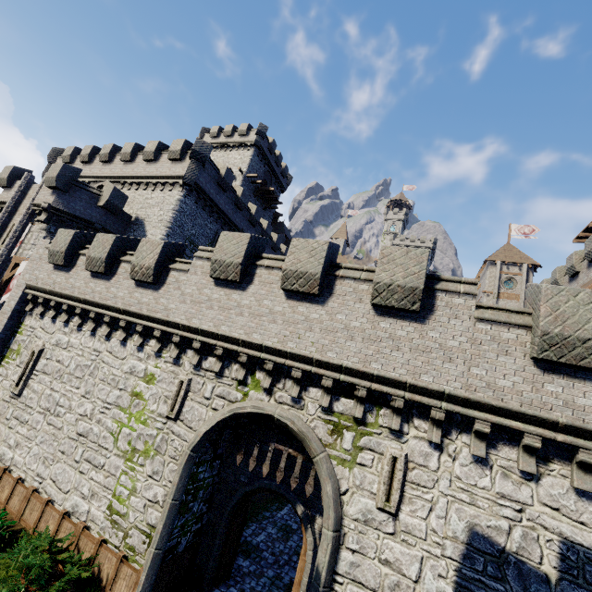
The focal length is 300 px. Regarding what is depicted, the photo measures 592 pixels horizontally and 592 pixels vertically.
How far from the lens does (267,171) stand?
4503 centimetres

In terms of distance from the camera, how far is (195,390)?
10516mm

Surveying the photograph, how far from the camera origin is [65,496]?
10.9m

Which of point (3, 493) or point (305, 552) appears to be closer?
point (305, 552)

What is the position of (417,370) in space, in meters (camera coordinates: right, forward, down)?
(3.27, 7.95, 2.00)

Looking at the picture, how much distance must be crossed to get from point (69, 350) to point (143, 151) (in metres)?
20.1

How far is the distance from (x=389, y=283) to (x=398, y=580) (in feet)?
23.8

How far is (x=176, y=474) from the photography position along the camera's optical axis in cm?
945

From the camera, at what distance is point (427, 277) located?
8719mm

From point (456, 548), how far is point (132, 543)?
9.49 m

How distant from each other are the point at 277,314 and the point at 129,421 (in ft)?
22.9

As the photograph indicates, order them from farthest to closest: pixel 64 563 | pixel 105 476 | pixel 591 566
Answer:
1. pixel 105 476
2. pixel 64 563
3. pixel 591 566

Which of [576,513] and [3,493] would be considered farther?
[3,493]

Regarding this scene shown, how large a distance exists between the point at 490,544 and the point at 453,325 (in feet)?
16.5

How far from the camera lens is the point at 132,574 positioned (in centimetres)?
894

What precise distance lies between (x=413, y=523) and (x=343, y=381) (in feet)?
12.1

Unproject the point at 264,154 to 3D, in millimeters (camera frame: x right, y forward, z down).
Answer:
(-4582, 42500, -20387)

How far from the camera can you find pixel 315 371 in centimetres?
890

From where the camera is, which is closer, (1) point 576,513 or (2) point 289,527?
(1) point 576,513

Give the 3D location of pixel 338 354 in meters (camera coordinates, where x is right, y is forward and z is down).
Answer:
(1.25, 8.79, 1.74)

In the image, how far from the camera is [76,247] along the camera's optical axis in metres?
14.7

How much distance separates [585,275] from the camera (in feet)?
76.0

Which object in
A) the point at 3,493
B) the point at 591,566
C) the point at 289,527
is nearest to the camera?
the point at 591,566
